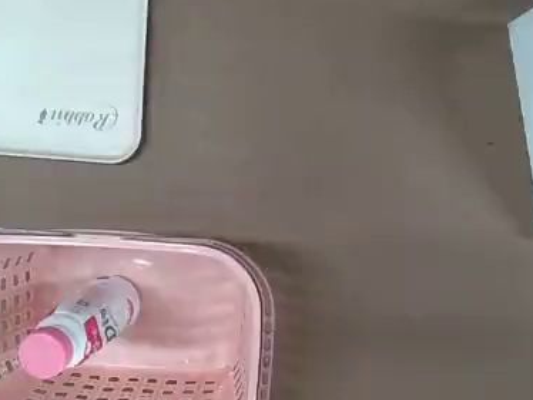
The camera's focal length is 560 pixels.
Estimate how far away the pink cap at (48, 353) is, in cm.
43.1
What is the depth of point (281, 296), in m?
0.639
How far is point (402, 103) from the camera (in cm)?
60.4
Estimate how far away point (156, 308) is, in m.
0.638
